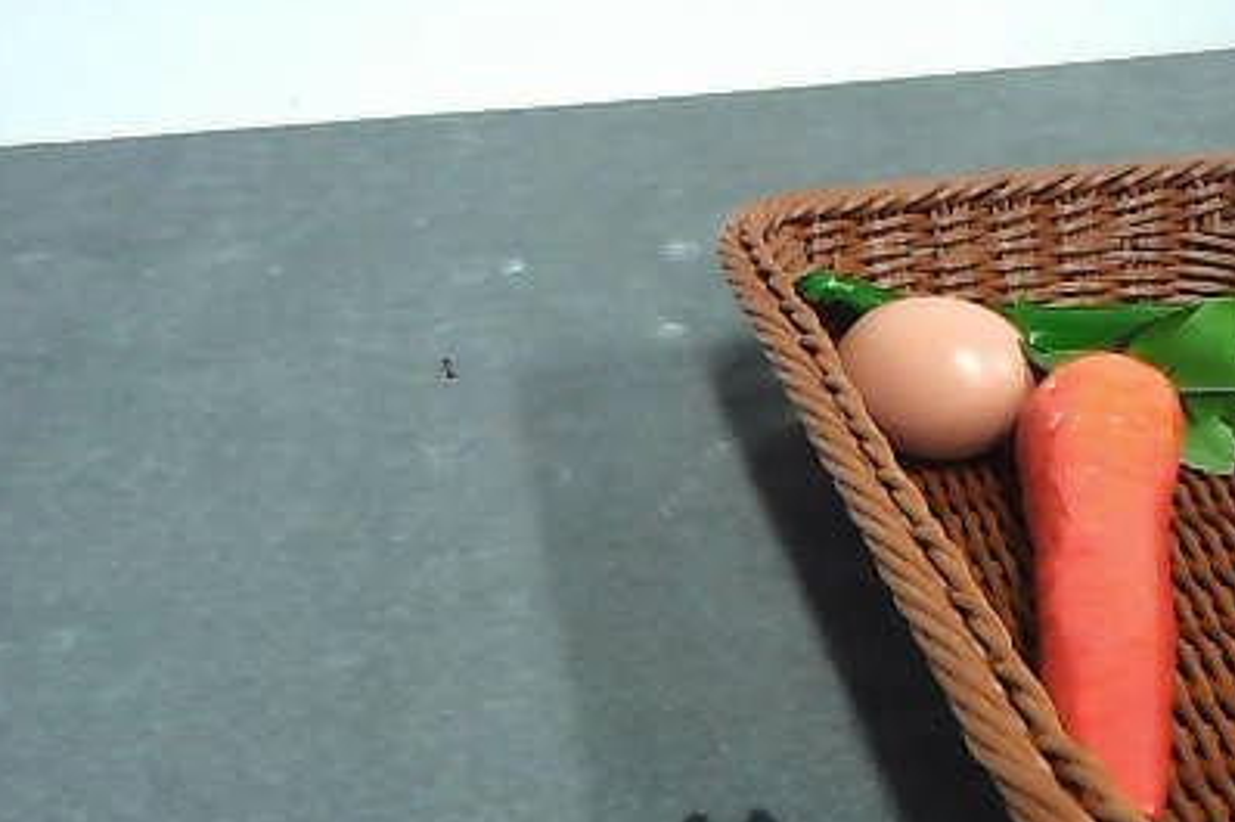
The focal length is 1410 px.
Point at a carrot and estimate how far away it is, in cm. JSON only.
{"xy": [1103, 417], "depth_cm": 33.3}
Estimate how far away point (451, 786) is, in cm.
30.4
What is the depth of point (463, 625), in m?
0.354
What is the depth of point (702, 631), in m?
0.350
